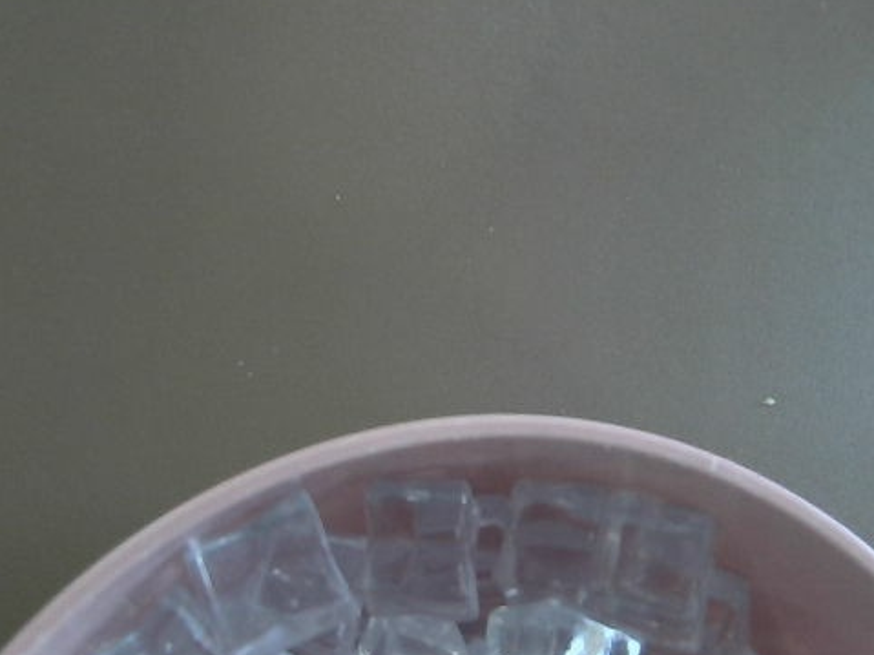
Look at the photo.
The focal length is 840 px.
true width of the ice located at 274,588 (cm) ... 2.4
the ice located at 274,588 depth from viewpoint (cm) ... 15.2
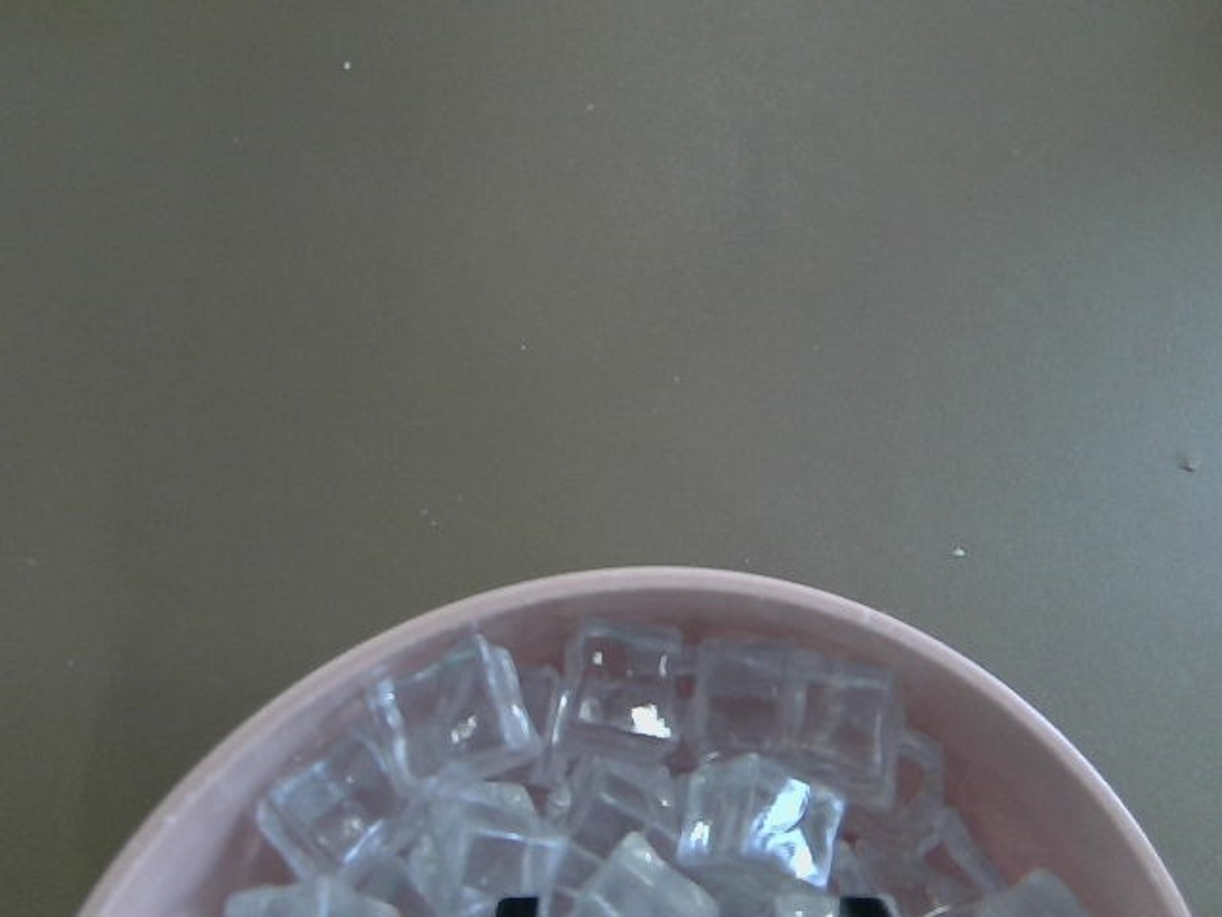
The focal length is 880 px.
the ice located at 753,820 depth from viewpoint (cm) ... 17.2
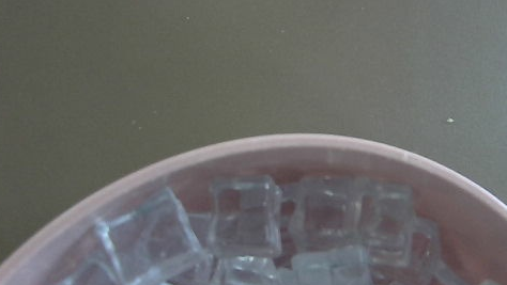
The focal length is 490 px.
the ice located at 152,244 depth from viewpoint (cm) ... 14.8
